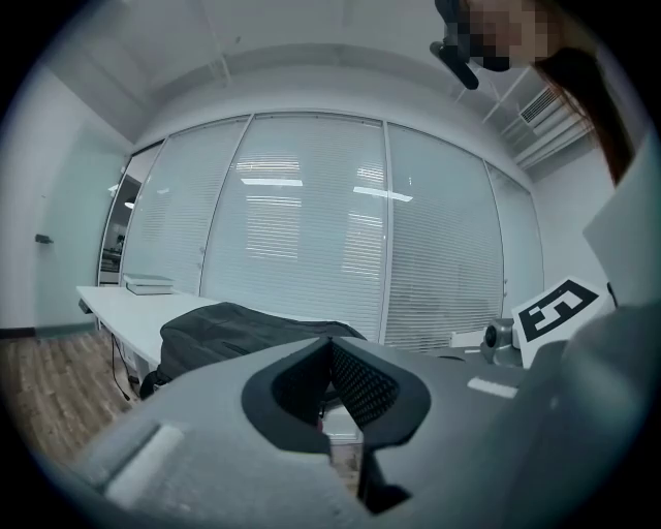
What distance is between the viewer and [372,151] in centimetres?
97.3

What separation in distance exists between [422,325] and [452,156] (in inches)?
57.23

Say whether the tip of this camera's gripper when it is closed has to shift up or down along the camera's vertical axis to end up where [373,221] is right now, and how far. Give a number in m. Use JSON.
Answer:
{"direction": "up", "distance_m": 0.296}

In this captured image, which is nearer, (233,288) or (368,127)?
(233,288)

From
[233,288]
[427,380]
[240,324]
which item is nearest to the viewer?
[427,380]

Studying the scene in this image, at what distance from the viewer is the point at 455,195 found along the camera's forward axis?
95.7cm

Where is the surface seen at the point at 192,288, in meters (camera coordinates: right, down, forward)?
(-0.870, 0.172, 0.805)

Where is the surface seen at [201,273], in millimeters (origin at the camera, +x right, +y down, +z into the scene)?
(-799, 72, 825)

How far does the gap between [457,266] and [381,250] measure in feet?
1.873

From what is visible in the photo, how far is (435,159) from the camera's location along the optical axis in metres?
0.993

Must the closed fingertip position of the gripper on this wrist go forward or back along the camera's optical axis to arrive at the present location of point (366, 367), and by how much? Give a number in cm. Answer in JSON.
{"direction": "back", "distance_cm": 4.3}

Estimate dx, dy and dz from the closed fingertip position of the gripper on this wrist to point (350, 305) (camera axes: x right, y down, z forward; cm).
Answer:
(11.3, 18.5, 72.4)

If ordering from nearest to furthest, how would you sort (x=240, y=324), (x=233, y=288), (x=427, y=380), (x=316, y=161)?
(x=427, y=380)
(x=240, y=324)
(x=233, y=288)
(x=316, y=161)

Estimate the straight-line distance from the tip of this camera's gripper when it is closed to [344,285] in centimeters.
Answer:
74.5

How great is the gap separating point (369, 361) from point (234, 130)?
170.8cm

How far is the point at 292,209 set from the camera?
89.5cm

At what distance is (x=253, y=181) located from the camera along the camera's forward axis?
91.5cm

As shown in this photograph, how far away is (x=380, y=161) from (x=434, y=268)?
2.663ft

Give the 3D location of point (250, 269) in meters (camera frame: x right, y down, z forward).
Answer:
(-0.450, 0.041, 0.843)

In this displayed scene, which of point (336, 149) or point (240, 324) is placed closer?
point (240, 324)

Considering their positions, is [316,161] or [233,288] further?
[316,161]

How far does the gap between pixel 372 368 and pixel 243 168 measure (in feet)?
4.198

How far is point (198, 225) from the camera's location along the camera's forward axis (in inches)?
33.93

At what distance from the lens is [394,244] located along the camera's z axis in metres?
0.881

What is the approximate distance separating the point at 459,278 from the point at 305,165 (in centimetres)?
128.5

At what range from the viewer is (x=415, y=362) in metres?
0.061

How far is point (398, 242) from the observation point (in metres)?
0.884
